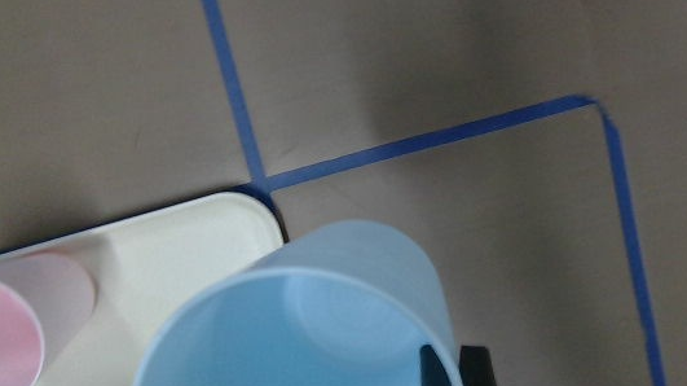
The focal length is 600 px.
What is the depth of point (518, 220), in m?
0.427
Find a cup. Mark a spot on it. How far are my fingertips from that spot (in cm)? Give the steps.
Where the fingertips would meet: pixel (462, 382), depth ≈ 16.0 cm
Cup: pixel (299, 346), depth ≈ 20.4 cm
Ahead = object depth - fingertip depth = 20.4 - 16.0 = 4.4 cm
Right of the fingertips ≈ -5.2 cm
Down from the fingertips ≈ 0.4 cm
Total distance = sqrt(ahead^2 + right^2 + down^2) = sqrt(4.4^2 + (-5.2)^2 + 0.4^2) = 6.8 cm
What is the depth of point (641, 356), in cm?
44.5
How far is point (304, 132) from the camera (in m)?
0.410
